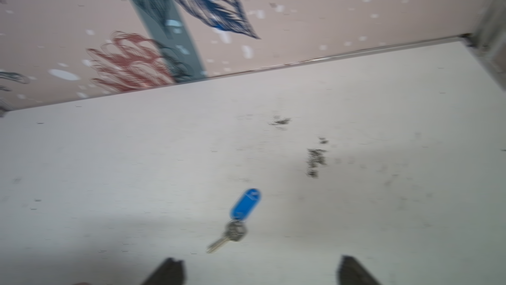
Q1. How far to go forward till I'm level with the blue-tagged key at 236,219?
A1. approx. 15.2 cm

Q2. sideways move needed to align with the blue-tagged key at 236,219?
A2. 2.9 cm to the left

